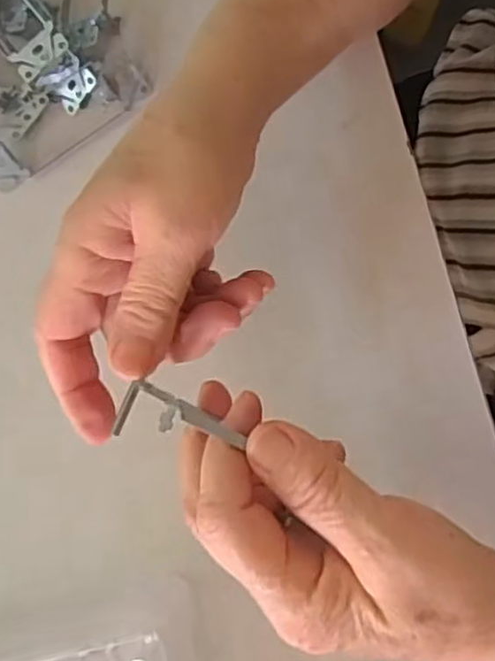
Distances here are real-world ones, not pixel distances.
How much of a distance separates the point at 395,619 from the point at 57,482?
0.20m

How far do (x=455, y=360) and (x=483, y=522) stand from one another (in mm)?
80

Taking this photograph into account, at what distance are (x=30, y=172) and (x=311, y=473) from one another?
24.5 cm

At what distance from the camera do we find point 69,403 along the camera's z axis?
0.980 ft

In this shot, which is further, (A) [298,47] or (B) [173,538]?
(B) [173,538]

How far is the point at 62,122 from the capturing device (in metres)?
0.39

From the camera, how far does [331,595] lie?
26.2 cm

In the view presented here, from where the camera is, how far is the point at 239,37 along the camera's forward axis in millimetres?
289

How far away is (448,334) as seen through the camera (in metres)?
0.38

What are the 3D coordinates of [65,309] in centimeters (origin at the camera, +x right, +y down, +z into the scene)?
(-7.5, -1.1, 28.7)

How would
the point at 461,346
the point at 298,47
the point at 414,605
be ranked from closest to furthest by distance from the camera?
1. the point at 414,605
2. the point at 298,47
3. the point at 461,346

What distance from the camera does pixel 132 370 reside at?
0.921 feet

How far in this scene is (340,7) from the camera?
32.1 centimetres

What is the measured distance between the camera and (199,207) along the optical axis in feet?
0.87

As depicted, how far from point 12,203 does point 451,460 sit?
11.16 inches

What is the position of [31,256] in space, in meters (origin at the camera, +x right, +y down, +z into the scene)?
(-0.123, -0.045, 0.393)

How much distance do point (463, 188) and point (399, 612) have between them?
0.899ft

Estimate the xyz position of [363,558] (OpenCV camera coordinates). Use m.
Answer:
(0.042, 0.078, 0.257)

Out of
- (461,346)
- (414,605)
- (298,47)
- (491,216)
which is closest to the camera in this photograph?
(414,605)

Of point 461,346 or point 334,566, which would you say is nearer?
point 334,566

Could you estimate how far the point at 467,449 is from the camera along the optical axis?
0.37m

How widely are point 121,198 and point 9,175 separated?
0.504ft
